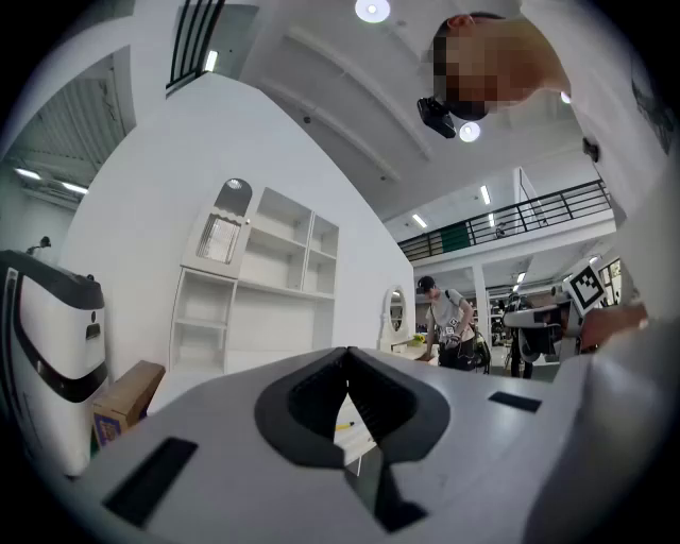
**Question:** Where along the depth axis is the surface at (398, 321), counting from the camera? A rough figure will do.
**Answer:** 2.2 m

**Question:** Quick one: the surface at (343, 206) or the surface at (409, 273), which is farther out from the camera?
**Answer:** the surface at (409, 273)

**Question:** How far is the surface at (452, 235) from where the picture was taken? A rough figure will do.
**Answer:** 3.9 m

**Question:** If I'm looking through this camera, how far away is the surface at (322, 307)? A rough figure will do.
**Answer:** 1.3 m

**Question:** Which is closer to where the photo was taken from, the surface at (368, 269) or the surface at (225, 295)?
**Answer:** the surface at (225, 295)

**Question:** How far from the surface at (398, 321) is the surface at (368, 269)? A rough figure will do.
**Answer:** 0.9 m

